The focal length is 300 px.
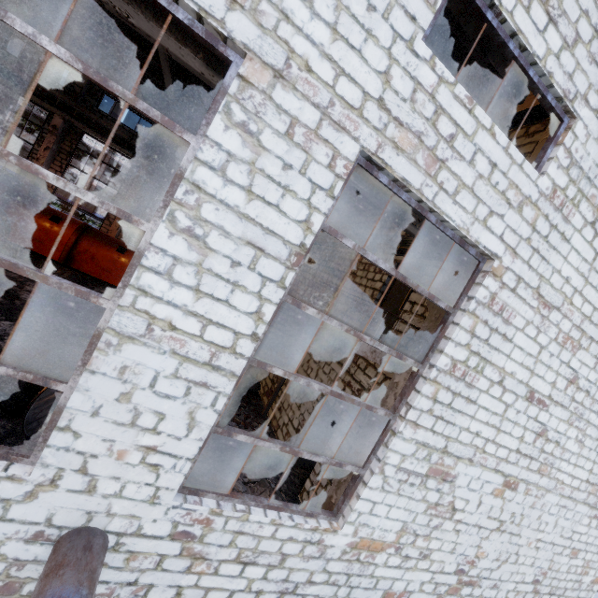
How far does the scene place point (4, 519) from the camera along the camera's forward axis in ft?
10.9

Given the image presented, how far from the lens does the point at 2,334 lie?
24.7ft

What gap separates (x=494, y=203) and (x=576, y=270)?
2.49 meters

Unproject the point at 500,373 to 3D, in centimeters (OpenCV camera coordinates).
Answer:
(367, 135, 545)

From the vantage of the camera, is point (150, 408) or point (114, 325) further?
point (150, 408)

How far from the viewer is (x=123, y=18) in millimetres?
3639

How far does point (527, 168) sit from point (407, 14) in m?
2.82

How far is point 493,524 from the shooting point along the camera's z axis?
254 inches

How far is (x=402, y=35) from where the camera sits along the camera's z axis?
356 cm

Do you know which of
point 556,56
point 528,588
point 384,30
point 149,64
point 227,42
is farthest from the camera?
point 149,64

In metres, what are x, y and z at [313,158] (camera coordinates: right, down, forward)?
(0.17, -1.67, 3.54)

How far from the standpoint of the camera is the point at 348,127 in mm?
3596

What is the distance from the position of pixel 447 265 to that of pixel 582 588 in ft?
35.0

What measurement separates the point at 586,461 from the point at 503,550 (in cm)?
290

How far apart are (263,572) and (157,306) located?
452 cm

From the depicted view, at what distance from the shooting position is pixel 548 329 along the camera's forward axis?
5613mm

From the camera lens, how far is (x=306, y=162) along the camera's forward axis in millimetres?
3523

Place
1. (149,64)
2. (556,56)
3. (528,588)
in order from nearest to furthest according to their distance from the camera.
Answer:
(556,56)
(528,588)
(149,64)

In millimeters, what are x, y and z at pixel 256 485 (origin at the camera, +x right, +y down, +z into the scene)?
(-983, 4308, 6910)

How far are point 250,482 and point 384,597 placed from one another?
3.41 meters

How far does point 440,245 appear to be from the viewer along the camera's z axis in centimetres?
538

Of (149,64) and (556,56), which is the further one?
(149,64)

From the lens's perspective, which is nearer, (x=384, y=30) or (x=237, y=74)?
(x=237, y=74)
